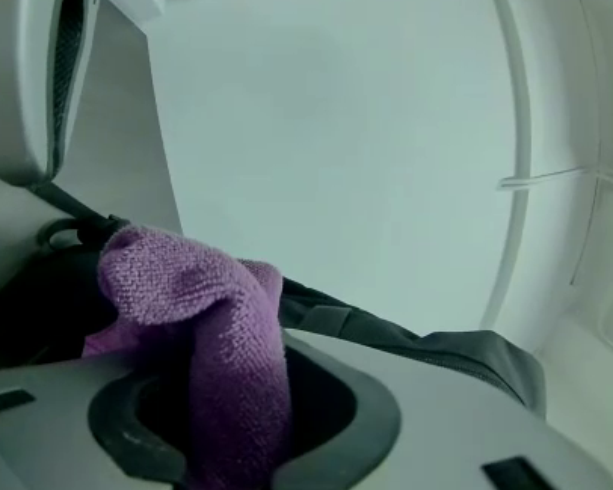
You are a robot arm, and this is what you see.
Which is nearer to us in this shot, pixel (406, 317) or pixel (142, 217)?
Pixel (142, 217)
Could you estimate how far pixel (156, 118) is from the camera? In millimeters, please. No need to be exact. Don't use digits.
Four hundred sixty-two millimetres
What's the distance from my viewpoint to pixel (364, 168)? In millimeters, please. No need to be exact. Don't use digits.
Six hundred seventy-one millimetres
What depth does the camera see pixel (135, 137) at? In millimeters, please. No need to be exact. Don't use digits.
Three hundred sixty-eight millimetres
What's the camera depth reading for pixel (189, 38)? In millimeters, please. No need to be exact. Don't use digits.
Four hundred three millimetres
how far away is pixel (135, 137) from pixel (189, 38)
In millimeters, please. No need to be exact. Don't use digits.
Three hundred thirty-three millimetres
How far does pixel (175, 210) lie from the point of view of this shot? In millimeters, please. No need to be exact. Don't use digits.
Five hundred eighty-nine millimetres
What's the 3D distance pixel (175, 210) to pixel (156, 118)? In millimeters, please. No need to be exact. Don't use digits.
Two hundred seventy-five millimetres
